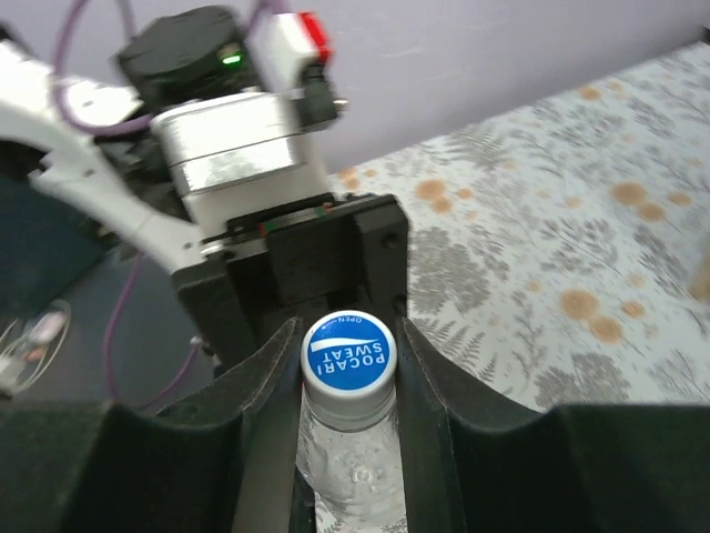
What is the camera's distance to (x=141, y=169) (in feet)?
0.907

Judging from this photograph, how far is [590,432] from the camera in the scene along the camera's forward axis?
3.3cm

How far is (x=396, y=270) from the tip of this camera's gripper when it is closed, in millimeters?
51

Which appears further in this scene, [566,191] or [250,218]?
[566,191]

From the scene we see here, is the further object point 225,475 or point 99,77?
point 99,77

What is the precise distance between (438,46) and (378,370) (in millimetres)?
665

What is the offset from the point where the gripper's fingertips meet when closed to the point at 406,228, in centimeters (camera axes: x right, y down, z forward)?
(2.3, -3.7, 3.3)

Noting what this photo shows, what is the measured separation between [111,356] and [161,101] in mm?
600

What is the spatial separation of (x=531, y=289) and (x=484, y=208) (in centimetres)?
15.1

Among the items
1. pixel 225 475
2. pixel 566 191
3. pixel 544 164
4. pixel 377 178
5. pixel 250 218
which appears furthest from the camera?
pixel 377 178

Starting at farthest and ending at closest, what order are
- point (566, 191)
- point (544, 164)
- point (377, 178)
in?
point (377, 178), point (544, 164), point (566, 191)

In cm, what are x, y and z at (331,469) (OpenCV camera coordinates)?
(-0.8, 6.9, 15.1)

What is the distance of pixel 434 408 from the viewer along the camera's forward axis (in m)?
0.076

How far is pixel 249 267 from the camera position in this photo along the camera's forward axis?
0.630 ft

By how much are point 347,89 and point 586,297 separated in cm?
46.4

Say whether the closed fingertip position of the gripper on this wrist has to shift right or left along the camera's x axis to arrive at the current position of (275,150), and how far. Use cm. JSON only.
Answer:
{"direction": "left", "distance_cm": 2.3}

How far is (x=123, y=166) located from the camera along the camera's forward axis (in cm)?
28.2

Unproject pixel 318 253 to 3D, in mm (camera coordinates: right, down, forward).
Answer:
(-16, -8, 195)

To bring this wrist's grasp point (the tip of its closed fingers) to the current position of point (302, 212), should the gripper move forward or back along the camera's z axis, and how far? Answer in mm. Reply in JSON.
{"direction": "forward", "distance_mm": 38}

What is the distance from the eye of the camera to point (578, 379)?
0.447 meters

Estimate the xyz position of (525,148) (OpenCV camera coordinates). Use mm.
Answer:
(260, -188, 663)

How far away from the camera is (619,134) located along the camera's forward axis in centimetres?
62.0

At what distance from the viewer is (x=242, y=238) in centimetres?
18.8

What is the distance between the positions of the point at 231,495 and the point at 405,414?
0.061 meters

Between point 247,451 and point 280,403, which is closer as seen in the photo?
point 247,451

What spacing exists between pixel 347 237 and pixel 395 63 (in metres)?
0.571

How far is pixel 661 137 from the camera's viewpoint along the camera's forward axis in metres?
0.594
